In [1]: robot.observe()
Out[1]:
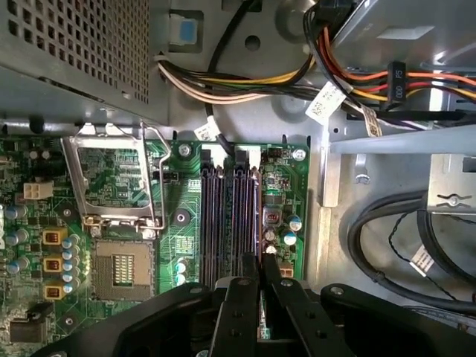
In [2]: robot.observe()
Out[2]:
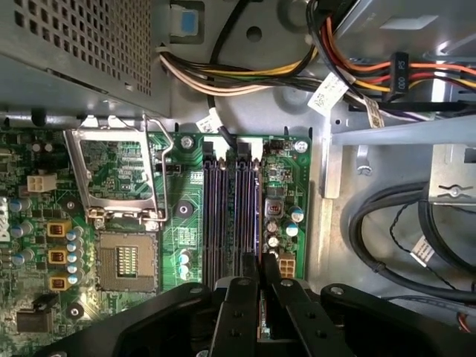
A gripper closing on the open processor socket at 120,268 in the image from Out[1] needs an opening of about 4 cm.
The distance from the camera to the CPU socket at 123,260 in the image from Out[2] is 20 cm.
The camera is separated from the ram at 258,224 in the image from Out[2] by 18 cm.
